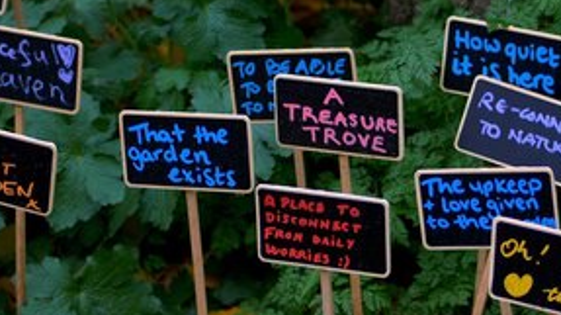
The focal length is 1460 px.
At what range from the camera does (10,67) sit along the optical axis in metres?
3.32

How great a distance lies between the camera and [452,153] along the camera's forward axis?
3.47 meters

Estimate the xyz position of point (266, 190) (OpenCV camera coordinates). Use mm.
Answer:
(-28, 67, 2956)

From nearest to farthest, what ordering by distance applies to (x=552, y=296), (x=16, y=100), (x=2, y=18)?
(x=552, y=296) → (x=16, y=100) → (x=2, y=18)

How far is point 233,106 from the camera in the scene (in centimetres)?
343

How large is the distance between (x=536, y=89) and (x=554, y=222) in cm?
46

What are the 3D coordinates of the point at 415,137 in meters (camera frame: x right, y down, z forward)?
(0.33, -0.05, 3.54)

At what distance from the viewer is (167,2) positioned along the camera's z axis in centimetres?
405

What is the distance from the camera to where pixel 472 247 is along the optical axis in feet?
9.90

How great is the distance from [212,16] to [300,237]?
3.68ft

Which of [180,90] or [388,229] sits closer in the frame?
[388,229]

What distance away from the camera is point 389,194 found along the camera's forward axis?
3.43m

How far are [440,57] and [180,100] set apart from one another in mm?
755

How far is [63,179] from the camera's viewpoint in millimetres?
3724

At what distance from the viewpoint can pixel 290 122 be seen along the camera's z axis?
10.3ft

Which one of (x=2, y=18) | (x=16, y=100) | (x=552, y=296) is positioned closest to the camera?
(x=552, y=296)

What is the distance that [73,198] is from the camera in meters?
3.71

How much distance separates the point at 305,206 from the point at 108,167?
90 centimetres

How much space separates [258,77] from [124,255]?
63cm

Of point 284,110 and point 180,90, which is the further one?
point 180,90

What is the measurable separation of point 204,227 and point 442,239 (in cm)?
108

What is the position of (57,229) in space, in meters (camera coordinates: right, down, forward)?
(-0.56, 0.18, 3.65)

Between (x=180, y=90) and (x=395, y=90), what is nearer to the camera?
(x=395, y=90)
